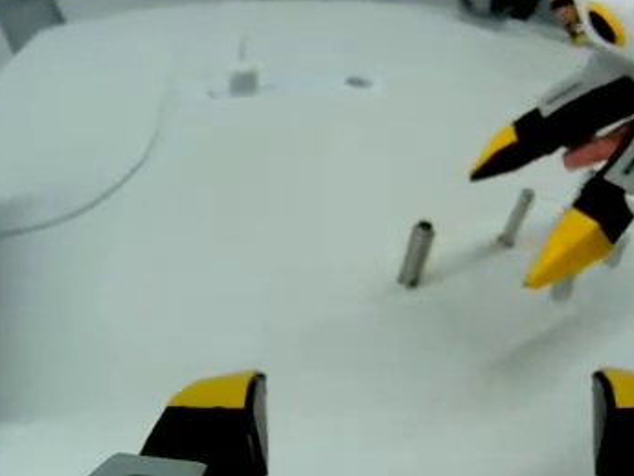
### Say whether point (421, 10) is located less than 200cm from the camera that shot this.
yes

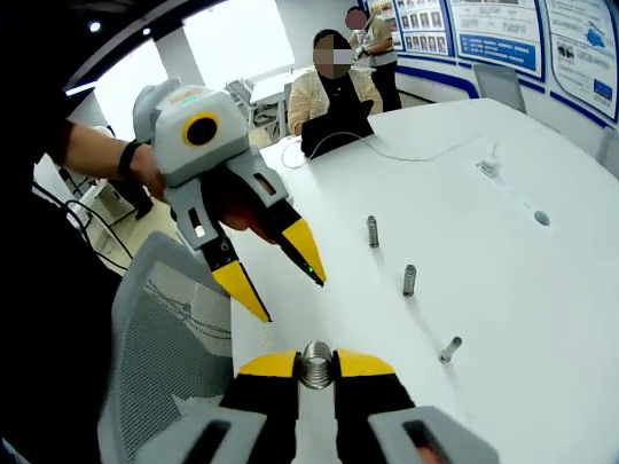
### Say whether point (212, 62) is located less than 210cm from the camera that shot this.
no

